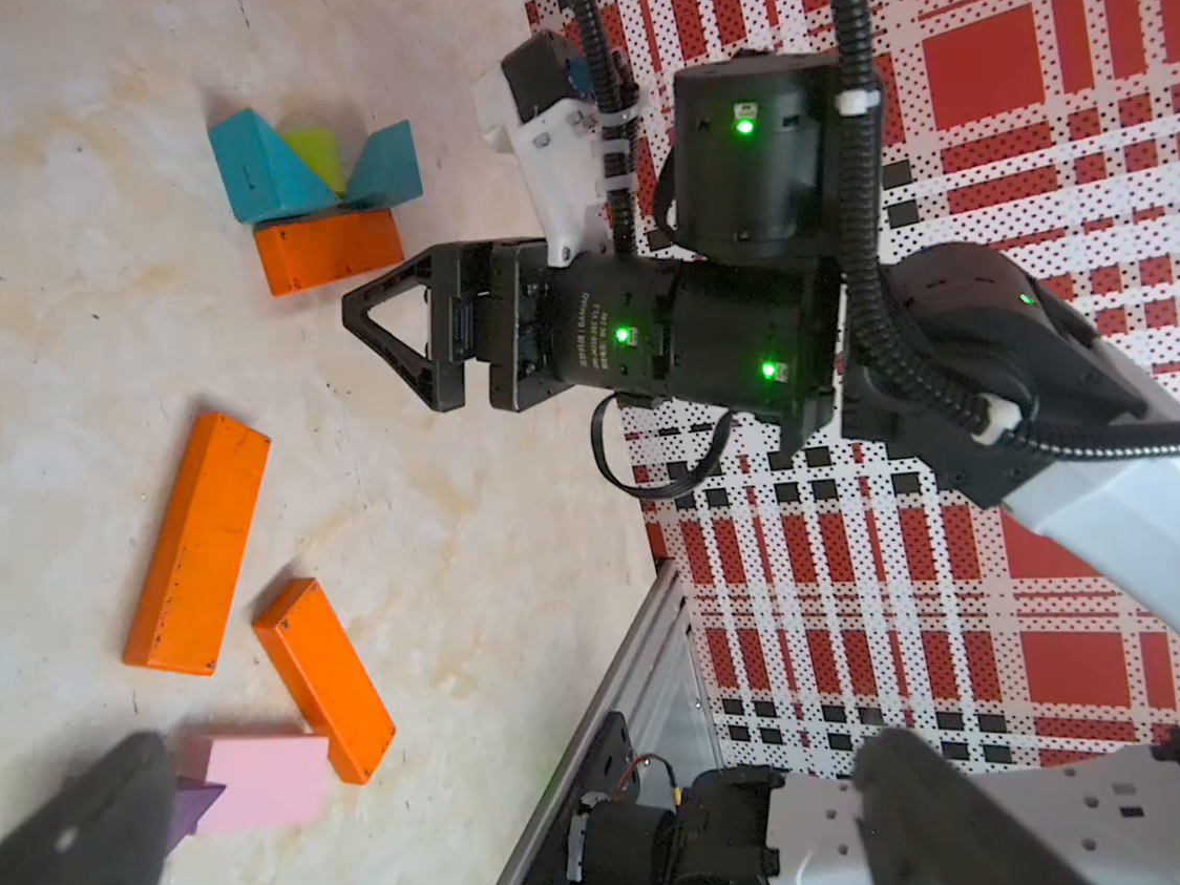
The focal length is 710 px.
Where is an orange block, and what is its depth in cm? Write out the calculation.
Pixel: (198, 556)
Edges: (161, 535), (242, 556)
Size in the image = sqrt((242 - 161)^2 + (556 - 535)^2) = 84 px
Real size ≈ 3.0 cm
Distance = focal length * real size / size in the image = 710 * 3.0 / 84 = 25.4 cm
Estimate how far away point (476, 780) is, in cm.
40.3
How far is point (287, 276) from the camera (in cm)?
32.1
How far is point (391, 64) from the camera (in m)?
0.431
